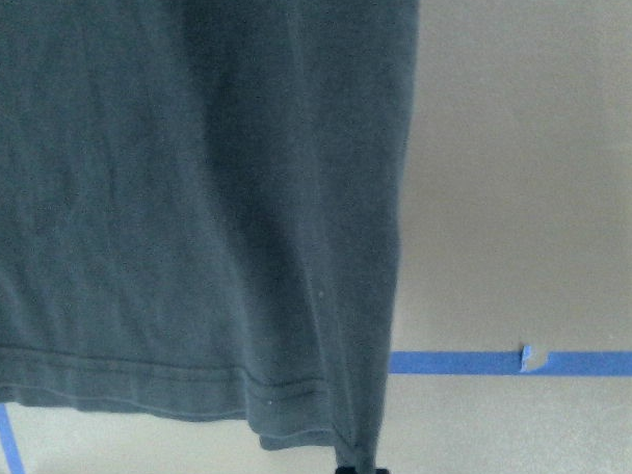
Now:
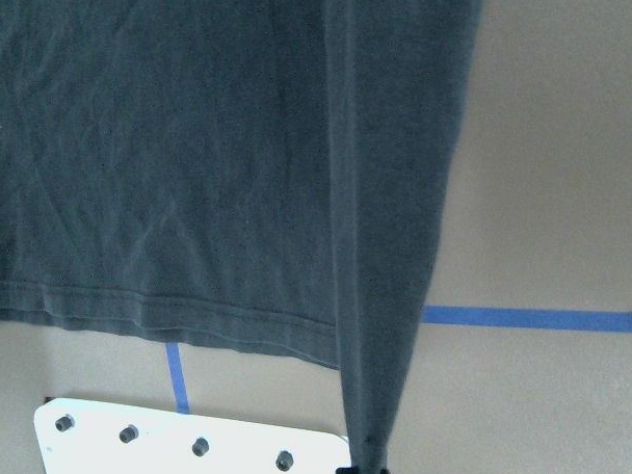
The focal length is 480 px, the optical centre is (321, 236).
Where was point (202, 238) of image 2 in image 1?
[19, 273]
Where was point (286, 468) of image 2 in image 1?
out of view
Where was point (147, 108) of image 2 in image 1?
out of view
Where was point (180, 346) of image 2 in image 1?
[9, 408]
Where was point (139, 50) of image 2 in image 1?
out of view
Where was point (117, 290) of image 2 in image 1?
out of view
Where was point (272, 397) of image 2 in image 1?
[125, 462]
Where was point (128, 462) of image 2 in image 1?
out of view
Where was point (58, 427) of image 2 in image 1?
out of view
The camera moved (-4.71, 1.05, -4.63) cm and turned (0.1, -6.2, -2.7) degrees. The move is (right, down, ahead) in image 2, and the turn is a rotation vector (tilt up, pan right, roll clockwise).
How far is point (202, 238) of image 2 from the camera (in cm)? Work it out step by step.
In image 1: (19, 273)
Lens distortion: small
Without the rotation = (19, 273) rotated by (-0.1, 6.2, 2.7) degrees = (86, 259)
Shift in x = 86 - 202 = -116 px
Pixels from centre = 86 - 321 = -235 px
Depth = (focal length * move right - pixels from centre * move ahead) / shift = (480 * (-4.71) - (-235) * (-4.63)) / (-116) = (-2260.8 - 1088.05) / (-116) = -3348.85 / (-116) = 28.9 cm
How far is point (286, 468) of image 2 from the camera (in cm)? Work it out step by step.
In image 1: out of view, so can't triangulate
Depth: about 29.1 cm
